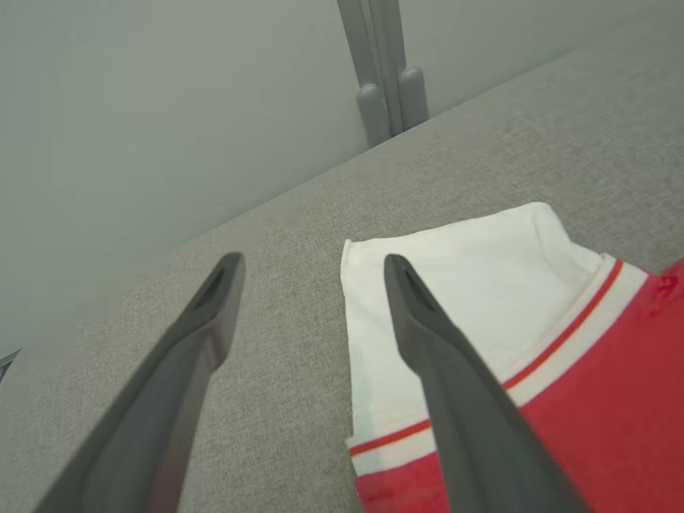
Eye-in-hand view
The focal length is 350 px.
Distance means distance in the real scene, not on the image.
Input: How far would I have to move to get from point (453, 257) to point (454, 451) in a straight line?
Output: 6.3 in
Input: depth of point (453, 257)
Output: 8.5 in
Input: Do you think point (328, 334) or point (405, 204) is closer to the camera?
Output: point (328, 334)
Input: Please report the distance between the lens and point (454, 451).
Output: 2.6 in
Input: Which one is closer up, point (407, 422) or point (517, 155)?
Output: point (407, 422)
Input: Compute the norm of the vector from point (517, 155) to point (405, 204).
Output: 3.3 in
